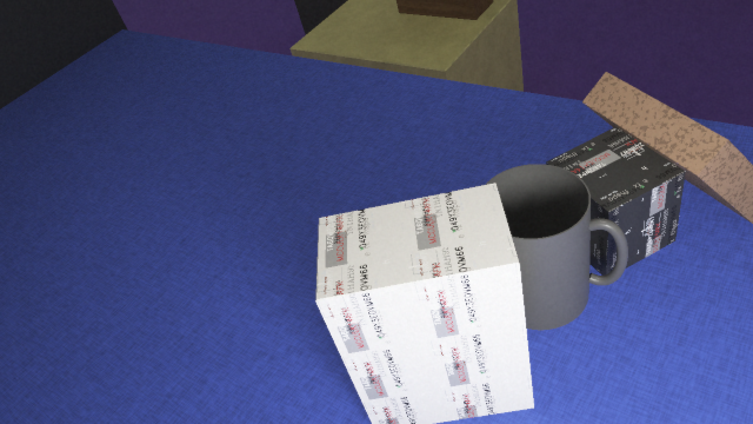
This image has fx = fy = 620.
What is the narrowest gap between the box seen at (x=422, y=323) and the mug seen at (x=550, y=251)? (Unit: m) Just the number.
0.005
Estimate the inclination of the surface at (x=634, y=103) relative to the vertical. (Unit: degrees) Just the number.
52
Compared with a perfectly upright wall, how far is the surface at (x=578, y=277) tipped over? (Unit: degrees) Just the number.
0
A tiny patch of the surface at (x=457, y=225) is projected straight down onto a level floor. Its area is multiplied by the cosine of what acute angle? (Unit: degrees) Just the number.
0
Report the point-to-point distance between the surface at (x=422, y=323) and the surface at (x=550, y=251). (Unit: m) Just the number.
0.143
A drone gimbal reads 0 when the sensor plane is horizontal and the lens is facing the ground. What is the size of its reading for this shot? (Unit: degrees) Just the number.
49
